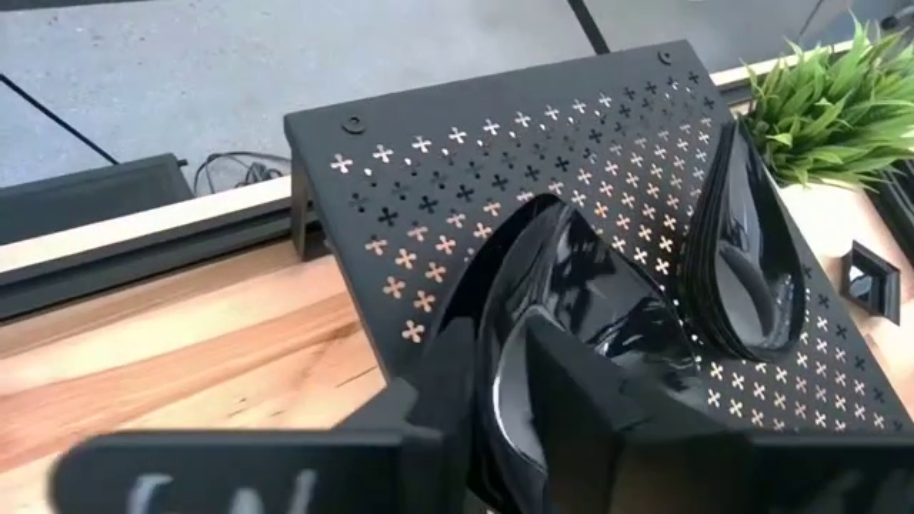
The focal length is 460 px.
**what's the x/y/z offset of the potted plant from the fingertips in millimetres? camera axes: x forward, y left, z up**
(178, -223, 109)

